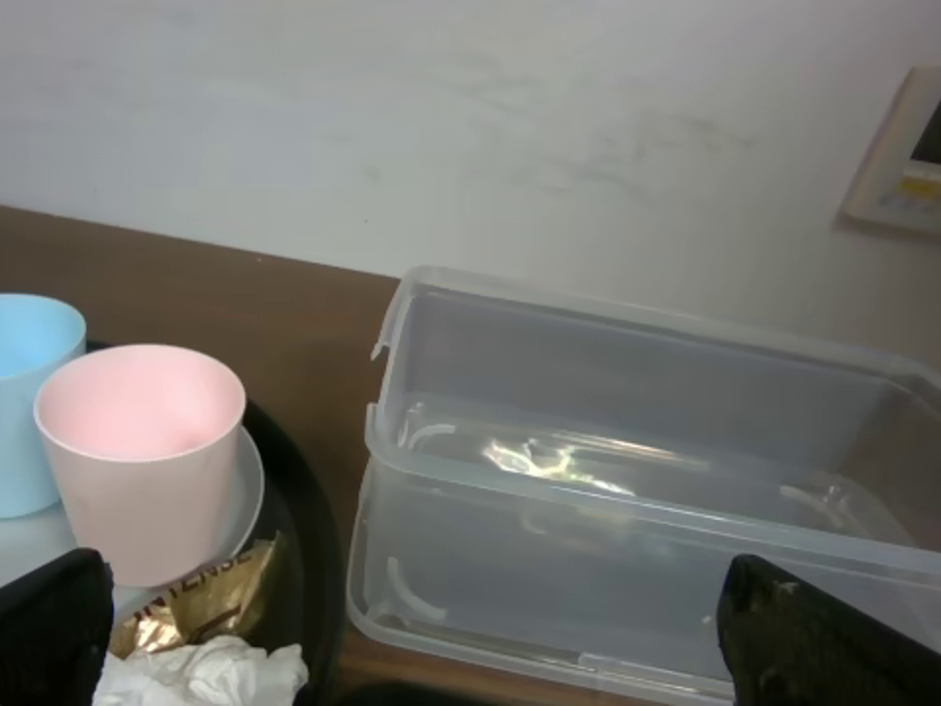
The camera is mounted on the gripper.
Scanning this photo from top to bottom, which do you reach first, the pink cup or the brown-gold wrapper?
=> the pink cup
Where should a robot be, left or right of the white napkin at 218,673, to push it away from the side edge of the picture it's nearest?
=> left
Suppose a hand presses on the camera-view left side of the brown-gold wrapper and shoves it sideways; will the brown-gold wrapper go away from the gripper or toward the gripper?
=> toward the gripper
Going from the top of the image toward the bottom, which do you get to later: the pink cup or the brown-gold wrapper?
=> the brown-gold wrapper
